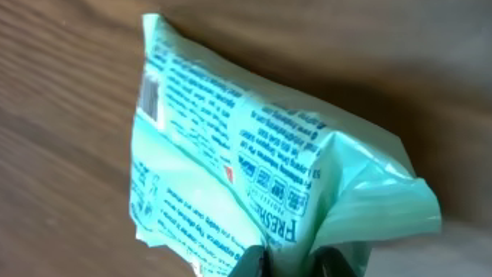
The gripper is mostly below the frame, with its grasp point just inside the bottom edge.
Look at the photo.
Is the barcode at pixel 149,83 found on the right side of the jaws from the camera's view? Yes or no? No
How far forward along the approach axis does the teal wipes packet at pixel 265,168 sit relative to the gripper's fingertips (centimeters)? 2.3
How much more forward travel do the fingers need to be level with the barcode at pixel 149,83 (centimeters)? 7.3
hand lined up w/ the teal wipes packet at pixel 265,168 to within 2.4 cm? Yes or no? Yes
